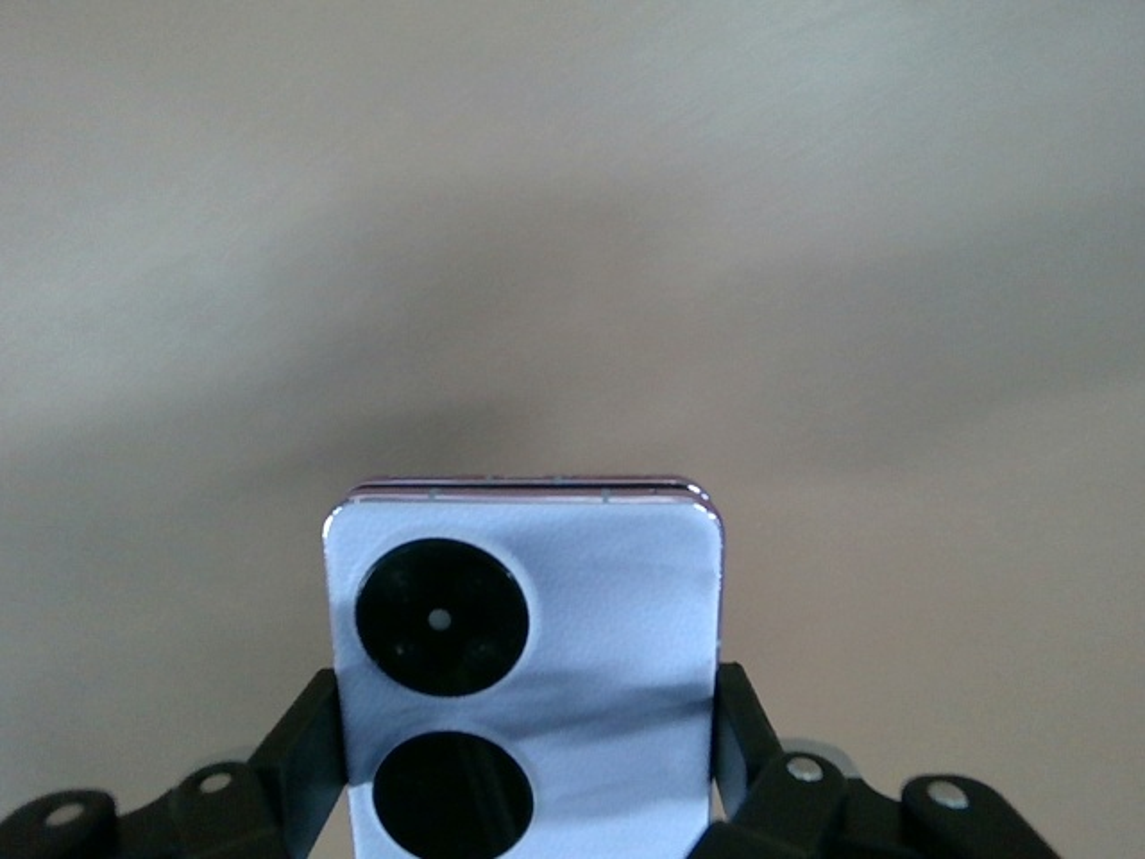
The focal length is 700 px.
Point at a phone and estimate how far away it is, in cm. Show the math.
Pixel: (526, 621)
Edges: (335, 668), (716, 668)
Span in pixels = 716 − 335 = 381 px
Physical span ≈ 7.3 cm
Depth = focal length × physical span ÷ span in pixels = 700 × 7.3 ÷ 381 = 13.4 cm
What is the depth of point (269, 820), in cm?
9.7
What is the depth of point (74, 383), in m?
0.297
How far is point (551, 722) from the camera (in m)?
0.131
